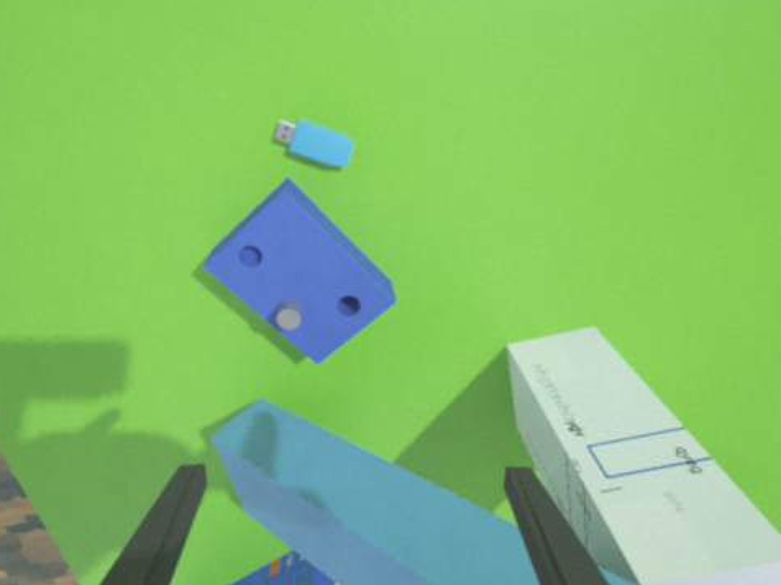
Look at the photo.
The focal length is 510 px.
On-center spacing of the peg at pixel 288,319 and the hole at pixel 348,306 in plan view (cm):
2.5
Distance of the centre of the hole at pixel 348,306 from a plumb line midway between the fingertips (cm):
2.4
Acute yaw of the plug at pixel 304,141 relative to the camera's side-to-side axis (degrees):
22
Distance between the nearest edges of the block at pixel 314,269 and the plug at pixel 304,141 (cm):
1.2
